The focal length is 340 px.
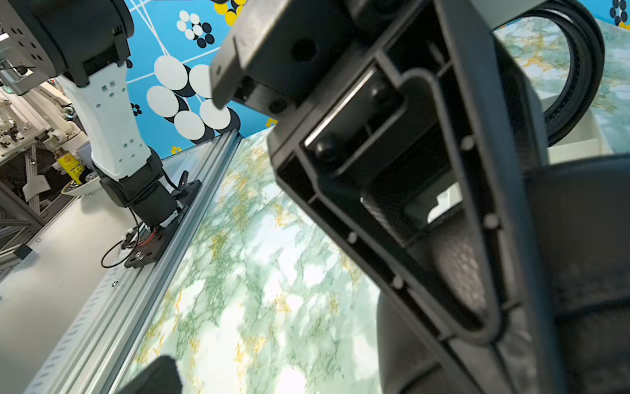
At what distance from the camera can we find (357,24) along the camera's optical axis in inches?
3.16

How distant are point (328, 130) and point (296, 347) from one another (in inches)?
10.28

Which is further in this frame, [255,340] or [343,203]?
[255,340]

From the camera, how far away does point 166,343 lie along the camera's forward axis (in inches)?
15.10

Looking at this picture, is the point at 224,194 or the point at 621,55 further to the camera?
the point at 224,194

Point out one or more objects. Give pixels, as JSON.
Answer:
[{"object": "tray", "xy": [580, 137]}]

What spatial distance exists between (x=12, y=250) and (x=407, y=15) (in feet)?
3.348

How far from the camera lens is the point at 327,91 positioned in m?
0.086

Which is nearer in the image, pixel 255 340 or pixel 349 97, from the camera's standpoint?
pixel 349 97

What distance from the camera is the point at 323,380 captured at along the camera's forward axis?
0.274 metres

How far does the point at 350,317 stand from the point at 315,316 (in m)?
0.036

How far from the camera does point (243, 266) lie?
419 mm

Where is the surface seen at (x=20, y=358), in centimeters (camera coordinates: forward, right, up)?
(50.0, -40.9, -20.9)

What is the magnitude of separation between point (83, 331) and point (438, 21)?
57.1cm

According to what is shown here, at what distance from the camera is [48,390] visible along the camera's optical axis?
1.377 feet

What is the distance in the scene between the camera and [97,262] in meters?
0.621

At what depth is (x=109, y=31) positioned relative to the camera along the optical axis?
0.363 metres

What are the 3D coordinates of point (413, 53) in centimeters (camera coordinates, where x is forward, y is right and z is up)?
(7.7, 2.3, 3.2)
